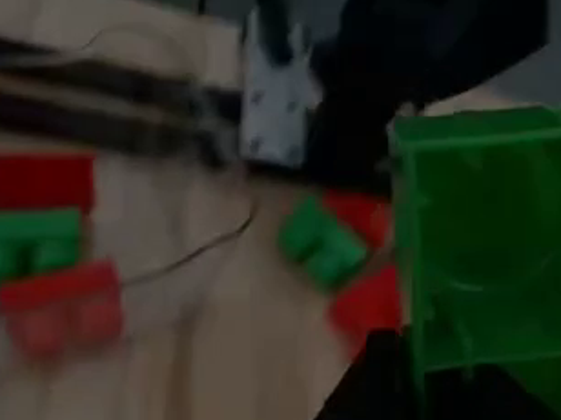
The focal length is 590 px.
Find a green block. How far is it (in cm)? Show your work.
Pixel: (20, 244)
Opposite edges: (19, 210), (23, 276)
Size in pixels = sqrt((23 - 19)**2 + (276 - 210)**2) = 66 px
Actual size ~ 3.8 cm
Distance = focal length * actual size / size in pixels = 590 * 3.8 / 66 = 34.0 cm
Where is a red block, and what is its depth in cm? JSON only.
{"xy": [24, 180], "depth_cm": 34.9}
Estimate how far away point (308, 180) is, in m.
0.47
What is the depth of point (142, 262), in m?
0.39
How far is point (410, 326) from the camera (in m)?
0.09
